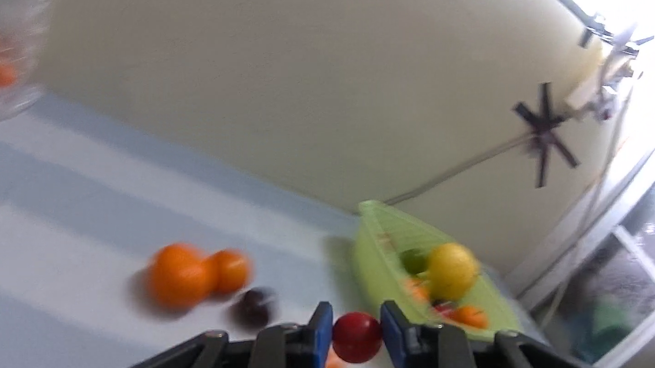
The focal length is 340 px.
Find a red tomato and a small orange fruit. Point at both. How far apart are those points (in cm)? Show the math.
Red tomato: at (357, 332), depth ≈ 13.3 cm
Small orange fruit: at (182, 276), depth ≈ 16.6 cm
Offset in the image plane ≈ 9.8 cm
Depth offset = 16.6 − 13.3 = 3.3 cm
Straight-line distance = √(offset in the image plane² + depth offset²) = √(9.8² + 3.3²) = 10.3 cm
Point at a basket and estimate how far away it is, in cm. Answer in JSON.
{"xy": [370, 251], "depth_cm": 31.2}
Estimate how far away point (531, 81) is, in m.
0.403
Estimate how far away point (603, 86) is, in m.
0.344
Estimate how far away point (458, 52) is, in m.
0.351
